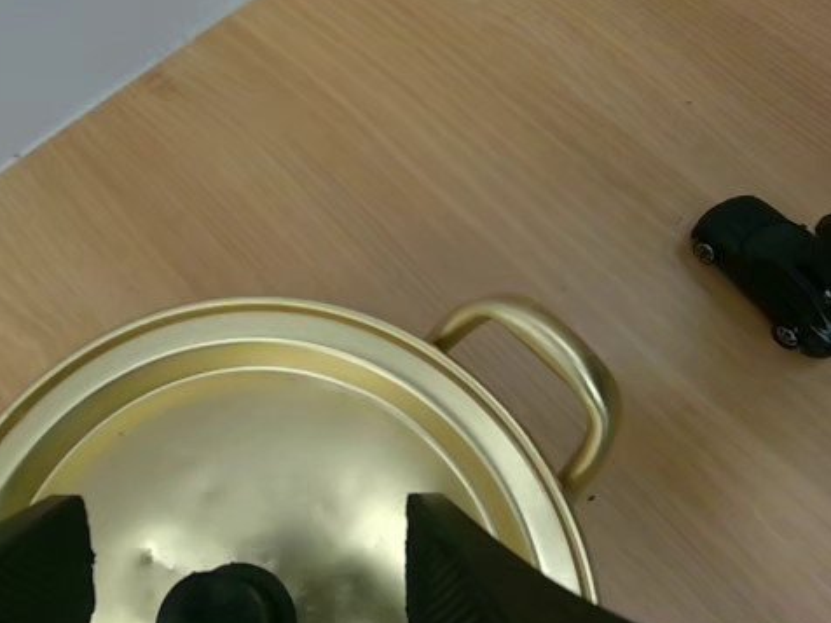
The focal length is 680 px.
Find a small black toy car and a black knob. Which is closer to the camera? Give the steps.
Small black toy car: at (798, 273), depth ≈ 23.4 cm
Black knob: at (227, 618), depth ≈ 14.0 cm
Depths: 14.0 < 23.4
Answer: black knob
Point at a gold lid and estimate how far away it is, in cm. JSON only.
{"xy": [259, 431], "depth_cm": 18.6}
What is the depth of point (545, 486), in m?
0.169
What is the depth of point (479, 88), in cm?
30.0
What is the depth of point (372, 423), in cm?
18.4
